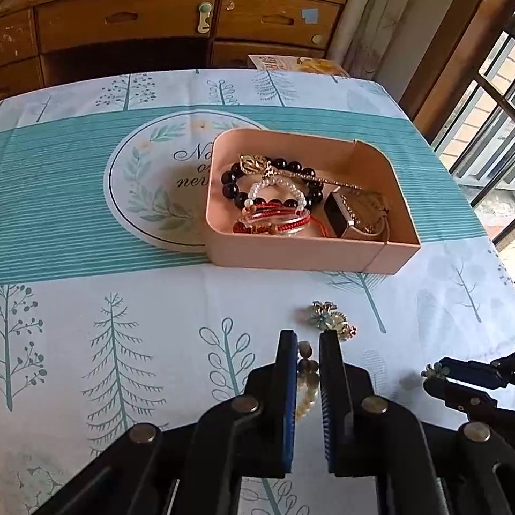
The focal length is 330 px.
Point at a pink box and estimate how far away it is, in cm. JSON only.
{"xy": [346, 162], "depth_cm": 34.6}
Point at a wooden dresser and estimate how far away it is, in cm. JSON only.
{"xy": [159, 12], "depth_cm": 59.6}
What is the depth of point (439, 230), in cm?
36.0
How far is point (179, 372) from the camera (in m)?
0.213
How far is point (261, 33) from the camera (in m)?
0.740
